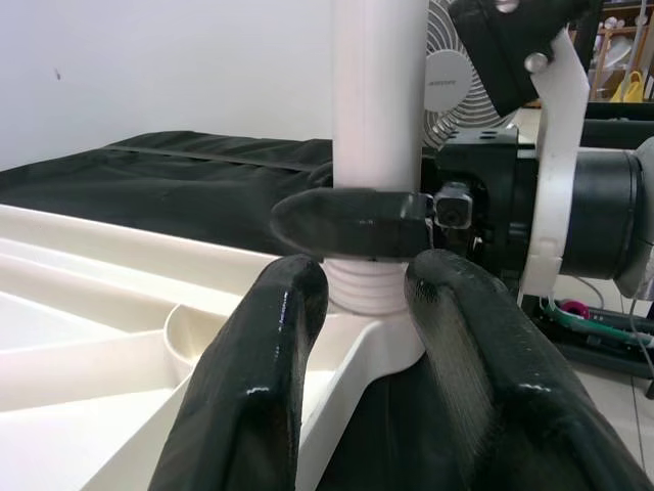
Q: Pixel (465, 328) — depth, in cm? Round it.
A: 7
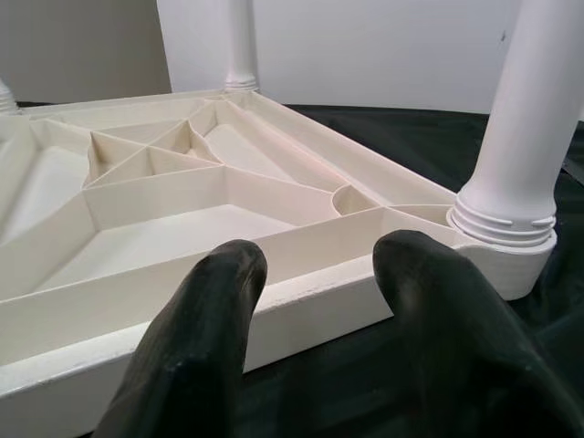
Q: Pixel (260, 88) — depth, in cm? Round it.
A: 55
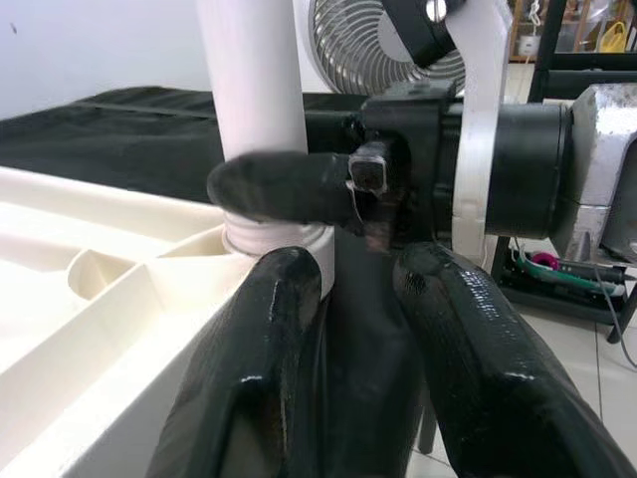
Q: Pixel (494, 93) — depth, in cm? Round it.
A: 11
